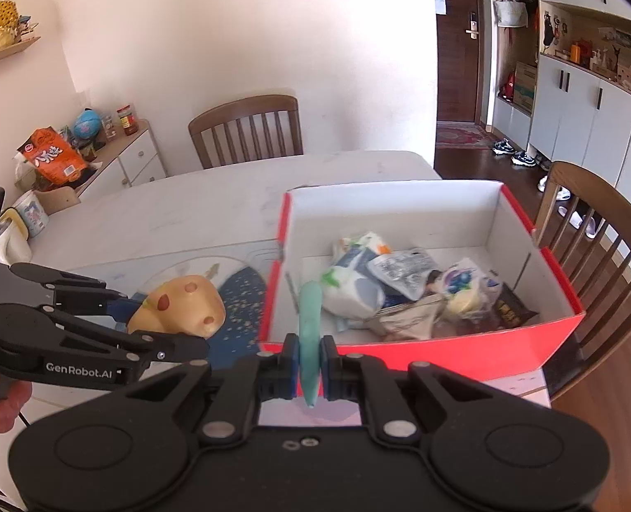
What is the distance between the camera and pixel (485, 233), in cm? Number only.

38.4

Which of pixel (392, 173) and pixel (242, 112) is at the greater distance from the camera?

pixel (242, 112)

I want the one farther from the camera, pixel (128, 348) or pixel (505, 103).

pixel (505, 103)

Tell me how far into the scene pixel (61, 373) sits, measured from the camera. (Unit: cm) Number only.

9.2

